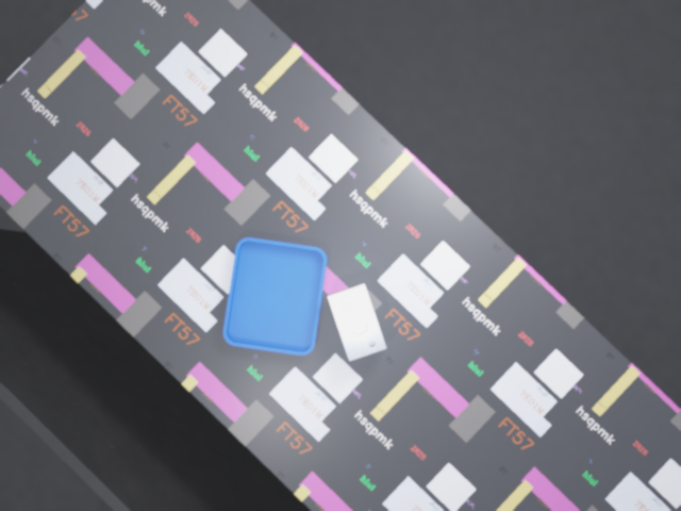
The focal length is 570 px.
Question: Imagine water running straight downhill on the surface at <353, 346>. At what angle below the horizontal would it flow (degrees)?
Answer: 0 degrees

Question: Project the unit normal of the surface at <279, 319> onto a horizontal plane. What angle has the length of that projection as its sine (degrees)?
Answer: 0 degrees

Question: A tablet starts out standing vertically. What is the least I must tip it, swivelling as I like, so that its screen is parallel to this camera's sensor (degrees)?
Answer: 88 degrees

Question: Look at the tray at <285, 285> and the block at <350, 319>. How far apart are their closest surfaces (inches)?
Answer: 0.4 inches

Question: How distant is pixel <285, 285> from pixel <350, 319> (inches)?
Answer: 5.8 inches

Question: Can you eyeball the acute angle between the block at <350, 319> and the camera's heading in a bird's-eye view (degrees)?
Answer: 20 degrees

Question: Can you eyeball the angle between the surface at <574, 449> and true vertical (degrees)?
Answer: 90 degrees

